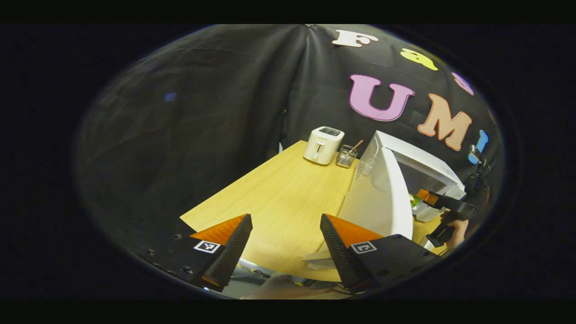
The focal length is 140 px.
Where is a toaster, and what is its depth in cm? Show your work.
Location: (323, 143)
Edge pixels: (308, 138), (336, 151)
Span in the image = sqrt((336 - 308)^2 + (151 - 138)^2) = 31 px
Actual span: about 12.9 cm
Depth = focal length * actual span / span in the image = 140 * 12.9 / 31 = 58.3 cm
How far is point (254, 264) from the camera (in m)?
0.226
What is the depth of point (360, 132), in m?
0.667
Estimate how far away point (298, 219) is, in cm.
35.4
